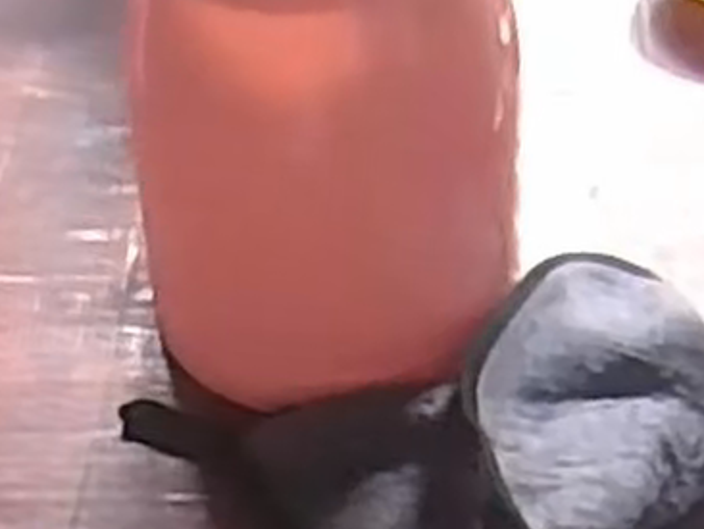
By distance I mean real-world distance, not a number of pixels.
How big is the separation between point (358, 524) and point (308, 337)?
64mm

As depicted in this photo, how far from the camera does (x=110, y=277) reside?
595 millimetres

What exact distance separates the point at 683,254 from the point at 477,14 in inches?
6.27

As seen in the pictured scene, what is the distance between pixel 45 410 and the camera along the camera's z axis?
1.801 ft

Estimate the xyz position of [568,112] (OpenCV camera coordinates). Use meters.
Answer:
(0.093, -0.066, 0.662)

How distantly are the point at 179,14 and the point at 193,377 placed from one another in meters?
0.142

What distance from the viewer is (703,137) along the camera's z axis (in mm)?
646

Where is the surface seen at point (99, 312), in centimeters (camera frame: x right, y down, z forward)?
(-9.6, 1.8, 58.2)

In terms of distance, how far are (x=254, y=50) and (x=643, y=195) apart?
8.27 inches

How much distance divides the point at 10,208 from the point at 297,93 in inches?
7.83

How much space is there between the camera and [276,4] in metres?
0.461

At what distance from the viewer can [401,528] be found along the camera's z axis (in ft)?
1.659

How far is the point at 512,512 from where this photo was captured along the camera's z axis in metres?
0.460

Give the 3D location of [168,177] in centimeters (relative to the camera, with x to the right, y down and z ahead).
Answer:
(-6.2, -2.9, 51.1)

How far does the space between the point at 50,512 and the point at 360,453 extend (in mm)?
106

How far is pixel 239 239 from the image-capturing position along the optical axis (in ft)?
1.677

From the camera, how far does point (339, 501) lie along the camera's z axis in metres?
0.513

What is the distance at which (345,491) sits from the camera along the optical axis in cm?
51.5
